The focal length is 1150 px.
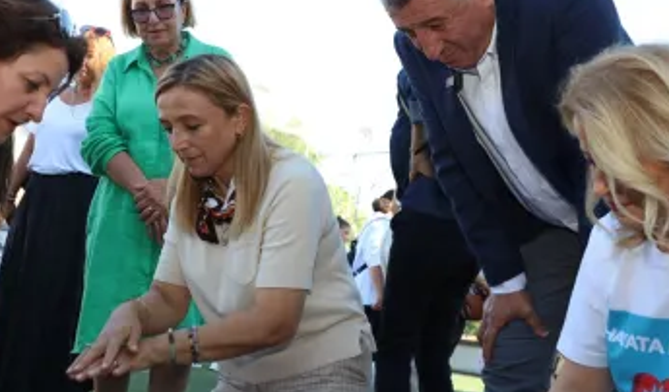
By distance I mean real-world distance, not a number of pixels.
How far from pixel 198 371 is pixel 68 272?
14.8 feet

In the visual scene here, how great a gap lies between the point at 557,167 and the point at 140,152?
5.73 feet

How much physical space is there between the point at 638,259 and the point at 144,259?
2.44 meters

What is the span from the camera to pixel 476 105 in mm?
2799

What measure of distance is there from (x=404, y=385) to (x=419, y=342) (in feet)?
0.62

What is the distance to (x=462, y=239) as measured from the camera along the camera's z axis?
150 inches

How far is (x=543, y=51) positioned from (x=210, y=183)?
954 millimetres

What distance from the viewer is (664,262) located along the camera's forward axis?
5.81 ft

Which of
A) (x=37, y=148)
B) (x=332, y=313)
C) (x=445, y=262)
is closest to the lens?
(x=332, y=313)

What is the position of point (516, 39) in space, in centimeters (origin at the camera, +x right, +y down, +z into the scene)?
(42, -36, 267)

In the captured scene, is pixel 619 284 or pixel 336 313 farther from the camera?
pixel 336 313

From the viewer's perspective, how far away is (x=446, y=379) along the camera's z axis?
4.07 m

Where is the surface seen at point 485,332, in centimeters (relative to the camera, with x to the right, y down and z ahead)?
(39, 35, 294)

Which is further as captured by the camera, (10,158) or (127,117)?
(127,117)

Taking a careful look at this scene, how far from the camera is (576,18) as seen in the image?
2.67 m

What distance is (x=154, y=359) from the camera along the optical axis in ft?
8.59

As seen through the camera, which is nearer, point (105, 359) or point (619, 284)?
point (619, 284)

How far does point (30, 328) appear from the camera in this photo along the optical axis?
15.1 ft

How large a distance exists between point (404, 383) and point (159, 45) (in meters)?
1.45

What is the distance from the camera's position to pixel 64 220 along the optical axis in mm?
4656

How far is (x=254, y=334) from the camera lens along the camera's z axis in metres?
2.76

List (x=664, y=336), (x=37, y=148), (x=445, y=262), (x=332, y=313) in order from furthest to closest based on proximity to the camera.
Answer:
(x=37, y=148), (x=445, y=262), (x=332, y=313), (x=664, y=336)

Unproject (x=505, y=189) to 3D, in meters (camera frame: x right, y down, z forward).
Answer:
(0.43, -0.02, 2.92)
